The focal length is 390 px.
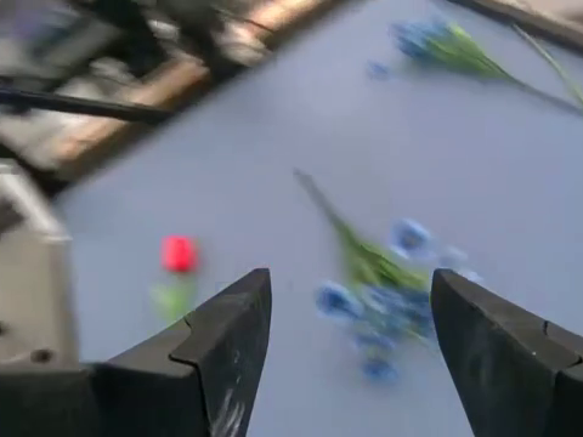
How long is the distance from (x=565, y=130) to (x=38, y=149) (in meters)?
0.810

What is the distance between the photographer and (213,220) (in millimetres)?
547

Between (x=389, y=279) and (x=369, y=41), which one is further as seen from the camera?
(x=369, y=41)

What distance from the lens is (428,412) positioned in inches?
12.65

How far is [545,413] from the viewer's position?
0.058m

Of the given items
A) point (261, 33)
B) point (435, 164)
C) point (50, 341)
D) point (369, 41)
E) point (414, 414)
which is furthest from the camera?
point (261, 33)

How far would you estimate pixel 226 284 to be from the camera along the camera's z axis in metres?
0.477

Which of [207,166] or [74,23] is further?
[74,23]

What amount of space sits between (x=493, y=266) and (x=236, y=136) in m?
0.428

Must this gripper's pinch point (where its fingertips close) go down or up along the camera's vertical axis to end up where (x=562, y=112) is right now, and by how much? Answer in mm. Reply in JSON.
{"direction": "up", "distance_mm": 143}

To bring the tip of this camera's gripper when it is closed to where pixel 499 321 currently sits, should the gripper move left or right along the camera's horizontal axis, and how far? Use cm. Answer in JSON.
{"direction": "right", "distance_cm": 2.2}

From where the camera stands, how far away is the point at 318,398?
1.189 feet

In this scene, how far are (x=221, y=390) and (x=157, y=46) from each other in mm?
987

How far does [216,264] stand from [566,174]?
0.409 m

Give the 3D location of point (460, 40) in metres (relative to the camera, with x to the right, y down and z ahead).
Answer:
(0.232, -0.244, 0.522)

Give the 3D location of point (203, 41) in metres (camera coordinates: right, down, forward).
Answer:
(-0.144, -0.292, 0.660)

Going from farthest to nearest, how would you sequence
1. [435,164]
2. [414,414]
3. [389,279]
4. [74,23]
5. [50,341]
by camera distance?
[74,23] > [50,341] > [435,164] > [389,279] > [414,414]

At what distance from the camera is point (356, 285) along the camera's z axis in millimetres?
400

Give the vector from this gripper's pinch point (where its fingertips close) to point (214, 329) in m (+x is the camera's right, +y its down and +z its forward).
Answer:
(-0.031, 0.000, -0.037)

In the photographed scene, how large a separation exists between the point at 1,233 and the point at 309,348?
0.622 metres

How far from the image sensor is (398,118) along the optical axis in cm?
52.7

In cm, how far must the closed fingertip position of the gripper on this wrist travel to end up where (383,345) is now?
28.6

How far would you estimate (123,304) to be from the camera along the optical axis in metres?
0.521

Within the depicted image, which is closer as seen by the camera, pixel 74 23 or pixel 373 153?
pixel 373 153

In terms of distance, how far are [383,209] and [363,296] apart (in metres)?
0.122

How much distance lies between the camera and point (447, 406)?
31.8 cm

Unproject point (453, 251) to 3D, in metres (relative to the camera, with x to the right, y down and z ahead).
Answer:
(0.166, 0.034, 0.391)
